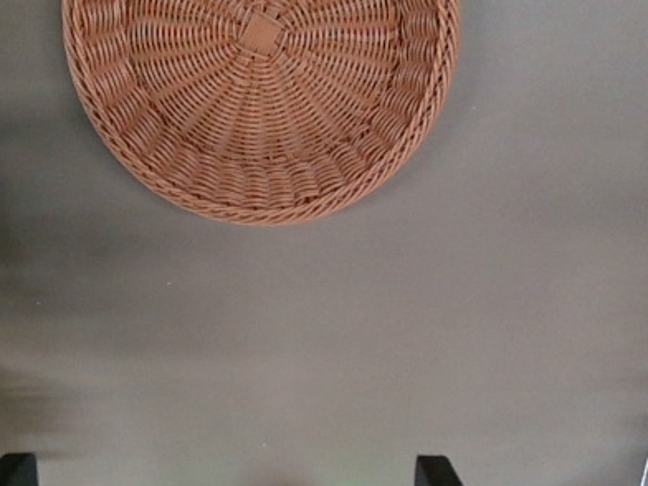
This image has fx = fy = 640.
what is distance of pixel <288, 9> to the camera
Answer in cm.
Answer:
51.1 centimeters
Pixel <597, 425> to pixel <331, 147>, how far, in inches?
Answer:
16.3 inches
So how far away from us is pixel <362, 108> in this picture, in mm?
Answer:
537 millimeters
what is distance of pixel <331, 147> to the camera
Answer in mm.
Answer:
547 millimeters
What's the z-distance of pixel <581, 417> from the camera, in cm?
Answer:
67.9 centimeters
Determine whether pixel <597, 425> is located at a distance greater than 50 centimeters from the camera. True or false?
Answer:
True
